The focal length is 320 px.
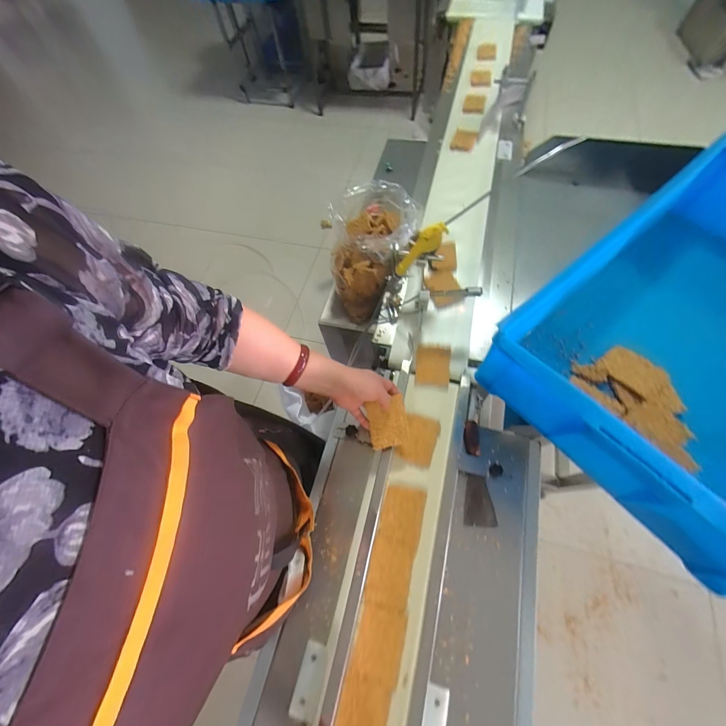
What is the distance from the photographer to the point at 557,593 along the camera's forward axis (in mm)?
1076

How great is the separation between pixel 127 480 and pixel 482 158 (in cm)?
117.4

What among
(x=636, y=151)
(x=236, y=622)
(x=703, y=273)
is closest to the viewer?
(x=236, y=622)

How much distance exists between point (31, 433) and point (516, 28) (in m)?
1.998

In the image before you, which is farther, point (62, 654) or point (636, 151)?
point (636, 151)

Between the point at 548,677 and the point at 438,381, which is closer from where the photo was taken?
the point at 438,381

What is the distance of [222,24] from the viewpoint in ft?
5.386

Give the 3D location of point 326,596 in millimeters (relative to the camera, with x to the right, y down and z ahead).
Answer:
(-58, 371, 504)

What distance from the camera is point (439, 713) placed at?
1.428 feet

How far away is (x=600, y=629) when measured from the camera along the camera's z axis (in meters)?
1.009

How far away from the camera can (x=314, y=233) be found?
5.710ft

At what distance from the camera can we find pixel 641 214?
1.631 feet

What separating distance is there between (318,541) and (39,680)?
0.440m

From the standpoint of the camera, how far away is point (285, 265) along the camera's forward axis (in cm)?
173.1

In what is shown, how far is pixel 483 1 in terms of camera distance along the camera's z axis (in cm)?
145.6

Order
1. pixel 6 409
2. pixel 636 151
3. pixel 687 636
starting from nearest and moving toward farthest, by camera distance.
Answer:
pixel 6 409 < pixel 636 151 < pixel 687 636

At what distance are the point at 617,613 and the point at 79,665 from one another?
4.739 feet

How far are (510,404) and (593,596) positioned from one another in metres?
1.008

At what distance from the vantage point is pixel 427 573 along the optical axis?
0.513 metres

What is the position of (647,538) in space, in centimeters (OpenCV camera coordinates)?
(95.5, 58.9, 106.7)

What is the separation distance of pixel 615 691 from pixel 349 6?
3294mm

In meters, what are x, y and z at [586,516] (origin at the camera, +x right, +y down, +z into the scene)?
(0.809, 0.554, 1.149)
